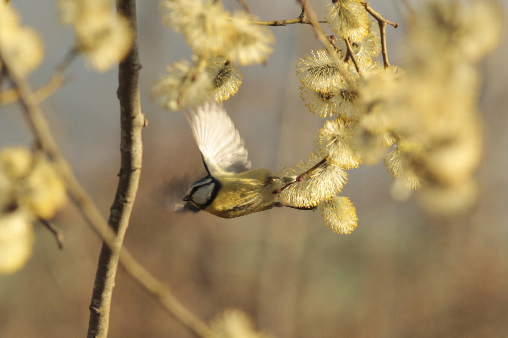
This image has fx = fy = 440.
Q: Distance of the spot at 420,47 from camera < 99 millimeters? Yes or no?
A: no
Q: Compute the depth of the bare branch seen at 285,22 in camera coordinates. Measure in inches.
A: 14.7
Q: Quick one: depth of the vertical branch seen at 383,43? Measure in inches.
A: 14.3
